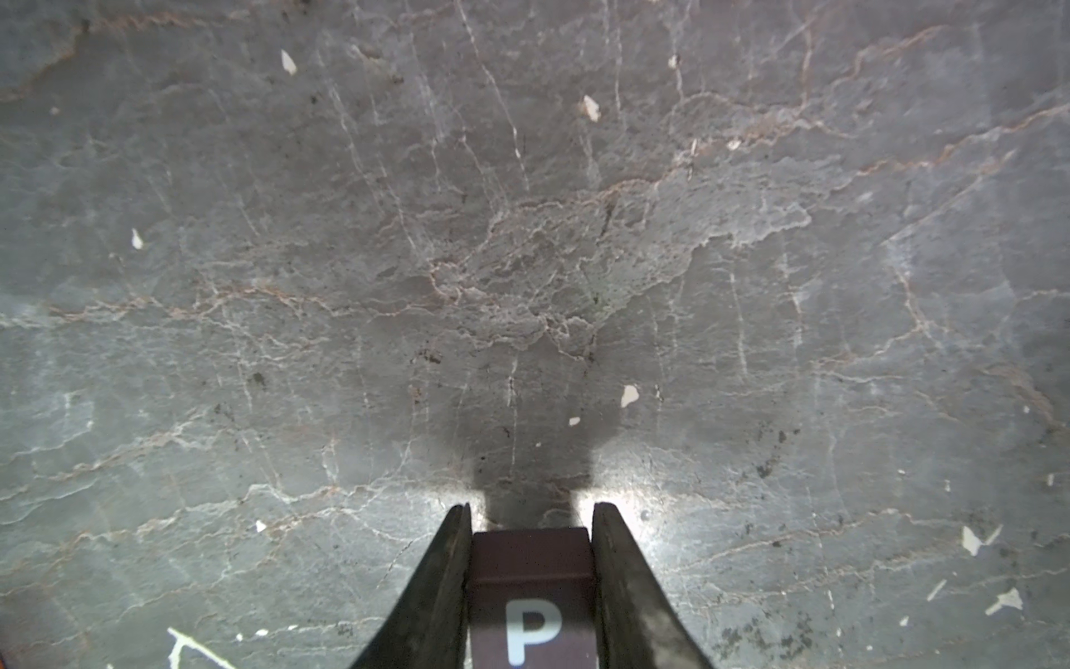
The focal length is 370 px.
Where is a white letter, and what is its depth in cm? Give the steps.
Position in the image: (521, 637)
Edge pixels: (506, 633), (559, 631)
Span in pixels = sqrt((559 - 506)^2 + (633 - 631)^2) = 53 px
Actual span: about 1.1 cm
Distance = focal length * actual span / span in pixels = 370 * 1.1 / 53 = 7.7 cm
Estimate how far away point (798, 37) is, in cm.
8.7
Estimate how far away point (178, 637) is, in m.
0.114
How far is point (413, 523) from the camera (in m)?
0.108
